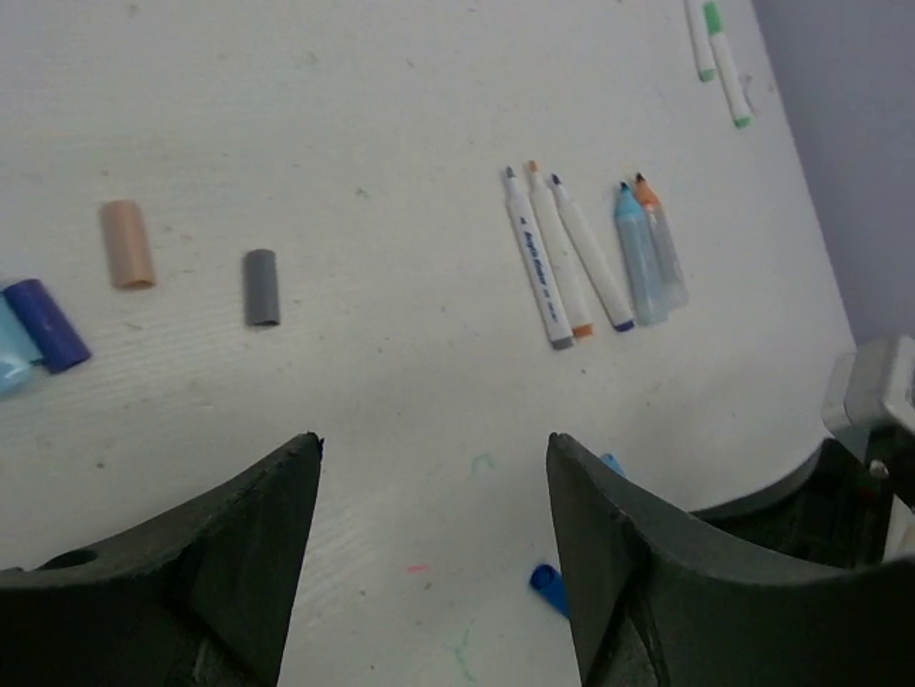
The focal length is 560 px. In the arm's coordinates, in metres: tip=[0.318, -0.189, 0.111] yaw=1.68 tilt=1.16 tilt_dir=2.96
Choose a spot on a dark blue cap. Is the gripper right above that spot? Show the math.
Dark blue cap: pixel (55, 337)
Where the gripper would land: (300, 453)
Offset right in the image: about -0.089 m
Offset up in the image: about 0.034 m
Image right, in the arm's axes = (cos(yaw), sin(yaw)) = (cos(1.68), sin(1.68)) = (-0.109, 0.994)
Image up, in the arm's axes = (-sin(yaw), cos(yaw)) = (-0.994, -0.109)
Move = offset right * image right + offset up * image up = -0.089 * (-0.109, 0.994) + 0.034 * (-0.994, -0.109) = (-0.024, -0.092) m
New position = tip + move = (0.318, -0.189) + (-0.024, -0.092) = (0.294, -0.281) m
Distance to move = sqrt((-0.024)^2 + (-0.092)^2) = 0.095 m
Lined up (within 0.02 m)? 0.095 >= 0.02, so no
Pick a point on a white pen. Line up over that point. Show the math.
White pen: pixel (615, 301)
Where the gripper would land: (300, 453)
Offset right in the image: about 0.199 m
Offset up in the image: about 0.104 m
Image right, in the arm's axes = (cos(yaw), sin(yaw)) = (cos(1.68), sin(1.68)) = (-0.109, 0.994)
Image up, in the arm's axes = (-sin(yaw), cos(yaw)) = (-0.994, -0.109)
Move = offset right * image right + offset up * image up = 0.199 * (-0.109, 0.994) + 0.104 * (-0.994, -0.109) = (-0.125, 0.186) m
New position = tip + move = (0.318, -0.189) + (-0.125, 0.186) = (0.193, -0.003) m
Distance to move = sqrt((-0.125)^2 + 0.186^2) = 0.224 m
Lined up before the move (within 0.02 m)? 0.224 >= 0.02, so no
